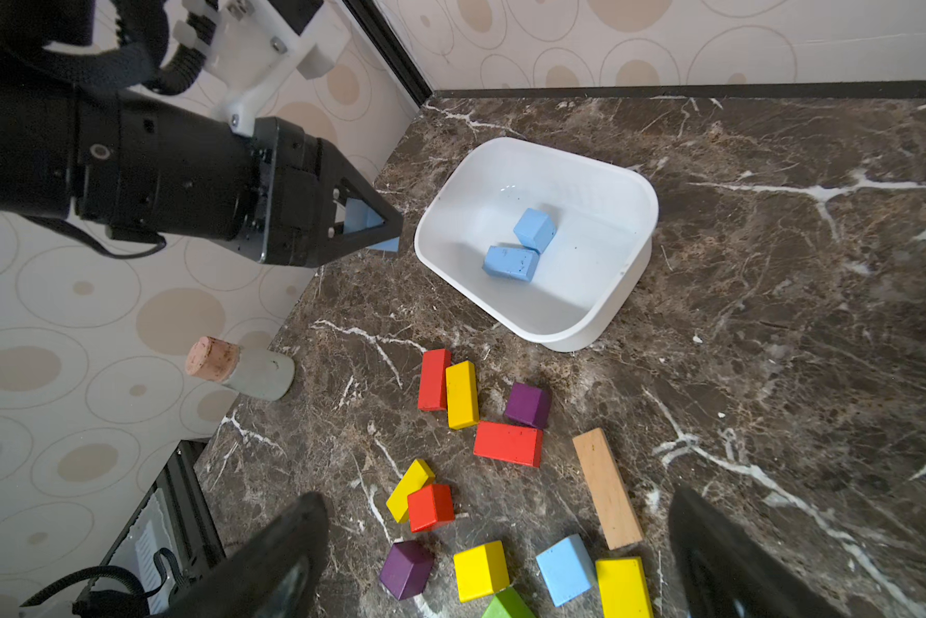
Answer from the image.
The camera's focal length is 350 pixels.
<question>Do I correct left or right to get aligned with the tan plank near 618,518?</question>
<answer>Right.</answer>
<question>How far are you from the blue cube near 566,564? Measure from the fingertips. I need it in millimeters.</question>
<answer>Approximately 193 millimeters.</answer>
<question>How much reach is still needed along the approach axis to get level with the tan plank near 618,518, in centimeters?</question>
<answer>Approximately 10.1 centimeters.</answer>
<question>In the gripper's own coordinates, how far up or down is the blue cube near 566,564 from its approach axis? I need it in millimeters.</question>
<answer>168 millimeters down.</answer>
